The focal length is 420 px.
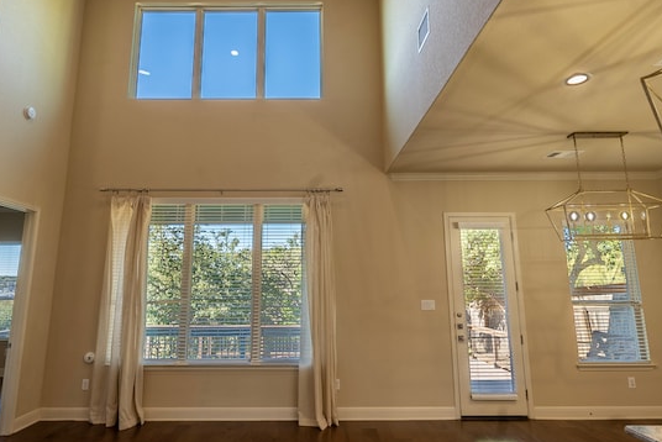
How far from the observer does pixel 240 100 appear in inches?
201

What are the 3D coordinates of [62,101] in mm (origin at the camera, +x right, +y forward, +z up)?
(-3171, 4710, 1407)

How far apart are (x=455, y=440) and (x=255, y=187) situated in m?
3.32

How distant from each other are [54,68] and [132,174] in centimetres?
146

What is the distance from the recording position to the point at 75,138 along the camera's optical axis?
16.0 feet

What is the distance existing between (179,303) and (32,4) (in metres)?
3.53

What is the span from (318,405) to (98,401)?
2330mm

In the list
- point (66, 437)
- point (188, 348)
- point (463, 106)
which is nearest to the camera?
point (463, 106)

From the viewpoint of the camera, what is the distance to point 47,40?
4410 mm

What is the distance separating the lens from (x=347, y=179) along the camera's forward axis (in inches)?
195

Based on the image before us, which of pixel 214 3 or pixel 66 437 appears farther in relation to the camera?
pixel 214 3

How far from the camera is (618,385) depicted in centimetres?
475

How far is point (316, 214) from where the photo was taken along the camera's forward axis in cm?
476

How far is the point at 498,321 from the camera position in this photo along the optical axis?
190 inches

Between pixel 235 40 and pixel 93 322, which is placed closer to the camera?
pixel 93 322

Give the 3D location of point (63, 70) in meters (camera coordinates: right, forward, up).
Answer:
(-3.18, 4.74, 1.79)

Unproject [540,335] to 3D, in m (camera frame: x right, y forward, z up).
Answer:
(2.32, 4.80, -1.27)

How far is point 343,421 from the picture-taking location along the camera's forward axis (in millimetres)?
4493

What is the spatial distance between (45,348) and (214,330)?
184 cm

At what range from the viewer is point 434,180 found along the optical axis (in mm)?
4994

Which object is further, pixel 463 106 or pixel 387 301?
pixel 387 301

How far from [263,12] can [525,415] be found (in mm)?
5750

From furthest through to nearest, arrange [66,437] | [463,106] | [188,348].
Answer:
[188,348]
[66,437]
[463,106]
